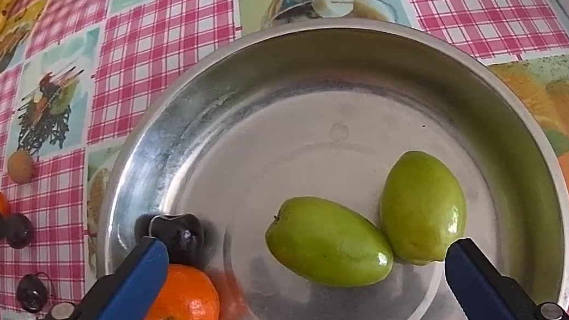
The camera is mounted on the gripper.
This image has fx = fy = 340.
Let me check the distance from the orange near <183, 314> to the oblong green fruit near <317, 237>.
Around 7.1 cm
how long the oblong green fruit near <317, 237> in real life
Around 5.5 cm
